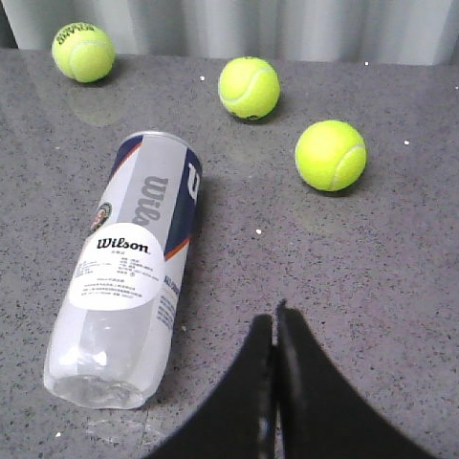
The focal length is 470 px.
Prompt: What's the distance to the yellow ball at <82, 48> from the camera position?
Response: 531 mm

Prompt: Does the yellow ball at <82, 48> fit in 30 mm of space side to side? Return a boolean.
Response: false

